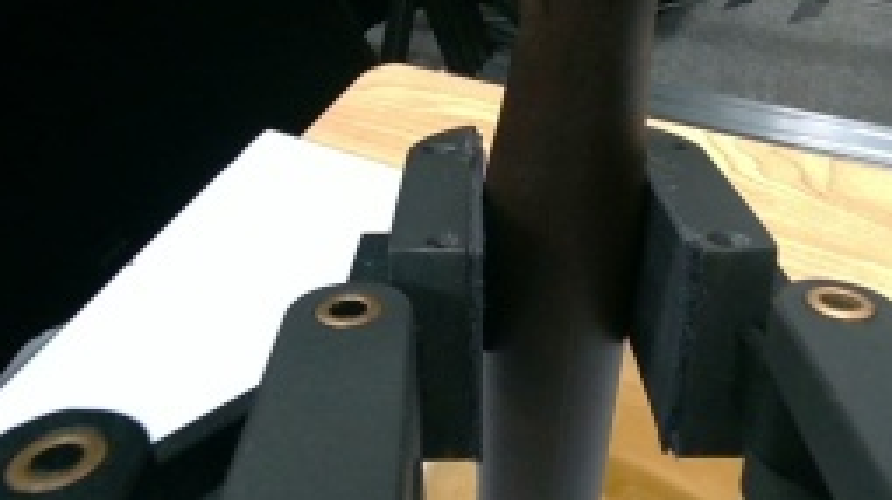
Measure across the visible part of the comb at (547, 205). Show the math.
Physical span ≈ 1.9 cm
Opposite edges: (487, 198), (640, 216)
Apparent span = sqrt((640 - 487)^2 + (216 - 198)^2) = 154 px
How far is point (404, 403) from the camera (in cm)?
6.2
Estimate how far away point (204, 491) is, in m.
0.070
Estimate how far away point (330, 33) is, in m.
1.254
